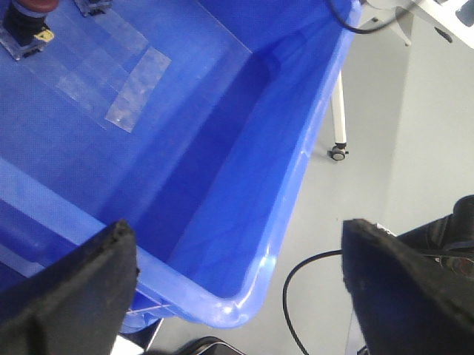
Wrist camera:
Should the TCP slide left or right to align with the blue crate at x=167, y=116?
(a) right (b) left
b
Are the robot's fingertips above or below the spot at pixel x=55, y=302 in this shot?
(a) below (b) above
b
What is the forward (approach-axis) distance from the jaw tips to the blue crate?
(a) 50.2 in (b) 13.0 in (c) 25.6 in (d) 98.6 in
b
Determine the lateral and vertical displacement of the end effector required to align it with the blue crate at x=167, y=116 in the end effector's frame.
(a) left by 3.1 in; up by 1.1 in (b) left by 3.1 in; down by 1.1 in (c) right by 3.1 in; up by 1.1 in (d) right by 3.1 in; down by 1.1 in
b
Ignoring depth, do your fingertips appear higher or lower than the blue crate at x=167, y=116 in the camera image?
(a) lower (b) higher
a
